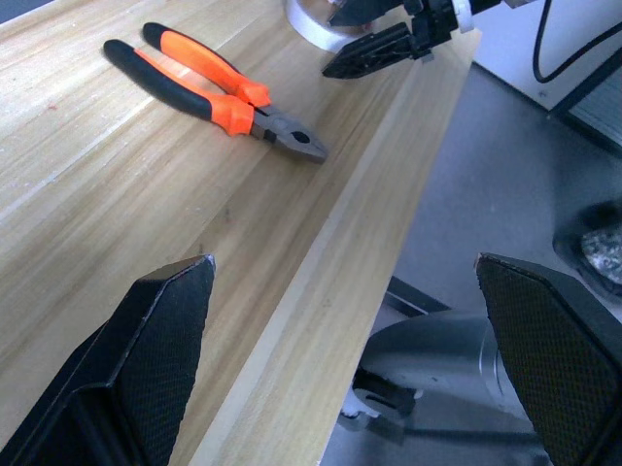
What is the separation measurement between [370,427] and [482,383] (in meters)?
0.631

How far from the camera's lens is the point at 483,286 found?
0.101 meters

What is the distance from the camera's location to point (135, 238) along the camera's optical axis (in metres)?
0.205

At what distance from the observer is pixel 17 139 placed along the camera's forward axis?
0.208m

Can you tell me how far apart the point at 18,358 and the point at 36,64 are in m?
0.181

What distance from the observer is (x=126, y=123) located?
9.28 inches

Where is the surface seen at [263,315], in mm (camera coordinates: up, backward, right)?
(-45, -210, -25)

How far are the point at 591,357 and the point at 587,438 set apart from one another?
0.014 meters

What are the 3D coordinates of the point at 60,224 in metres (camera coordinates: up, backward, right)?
(0.004, -0.194, -0.128)

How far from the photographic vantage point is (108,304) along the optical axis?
0.607 ft

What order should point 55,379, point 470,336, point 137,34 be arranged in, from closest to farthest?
point 55,379 < point 137,34 < point 470,336

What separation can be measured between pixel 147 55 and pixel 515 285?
10.05 inches

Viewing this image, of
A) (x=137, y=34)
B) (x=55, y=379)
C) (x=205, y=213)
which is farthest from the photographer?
(x=137, y=34)

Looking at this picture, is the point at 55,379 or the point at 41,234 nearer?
the point at 55,379

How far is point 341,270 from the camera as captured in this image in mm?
238

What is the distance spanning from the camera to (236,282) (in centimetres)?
21.3

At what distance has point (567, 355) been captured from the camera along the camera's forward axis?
2.64 inches

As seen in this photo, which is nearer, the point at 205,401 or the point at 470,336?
the point at 205,401

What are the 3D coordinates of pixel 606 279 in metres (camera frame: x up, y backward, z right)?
(-0.166, -1.355, 1.073)

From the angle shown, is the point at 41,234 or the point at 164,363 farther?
the point at 41,234

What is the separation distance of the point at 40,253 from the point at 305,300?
0.452 ft

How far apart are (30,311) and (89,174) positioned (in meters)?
0.080

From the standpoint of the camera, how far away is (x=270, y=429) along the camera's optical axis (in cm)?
18.4
